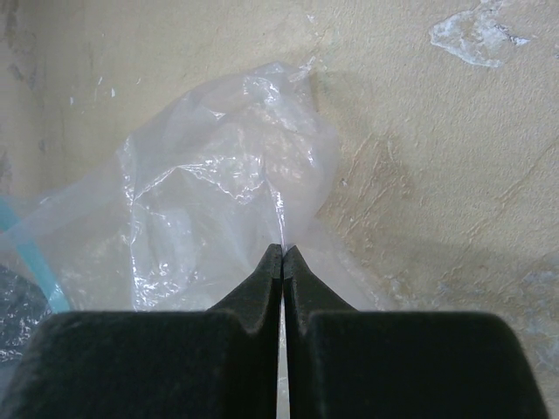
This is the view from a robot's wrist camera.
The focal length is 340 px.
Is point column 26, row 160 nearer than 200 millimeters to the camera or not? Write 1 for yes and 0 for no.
0
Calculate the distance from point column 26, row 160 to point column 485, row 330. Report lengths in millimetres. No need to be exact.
498
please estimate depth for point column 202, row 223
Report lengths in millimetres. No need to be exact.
237
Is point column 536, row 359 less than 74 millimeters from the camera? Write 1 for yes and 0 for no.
0
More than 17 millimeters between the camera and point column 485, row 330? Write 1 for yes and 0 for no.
1
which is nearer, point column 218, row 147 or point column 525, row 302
point column 525, row 302
